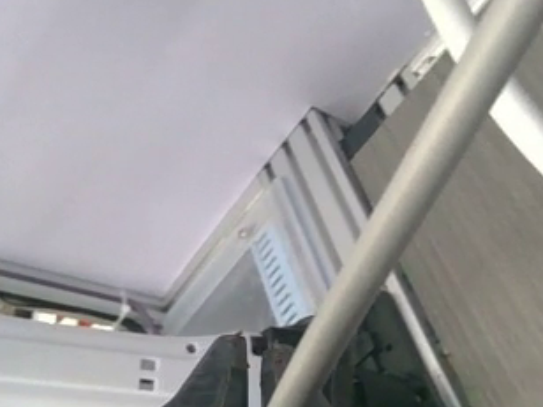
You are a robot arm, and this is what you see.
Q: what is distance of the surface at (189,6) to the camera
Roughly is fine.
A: Roughly 62 centimeters.
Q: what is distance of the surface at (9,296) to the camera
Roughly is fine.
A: Roughly 73 centimeters.
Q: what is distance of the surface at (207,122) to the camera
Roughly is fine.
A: Roughly 70 centimeters.
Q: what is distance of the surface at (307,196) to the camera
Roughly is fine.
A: Roughly 69 centimeters.
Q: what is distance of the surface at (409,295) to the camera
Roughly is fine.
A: Roughly 56 centimeters.
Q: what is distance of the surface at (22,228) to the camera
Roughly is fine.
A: Roughly 73 centimeters.
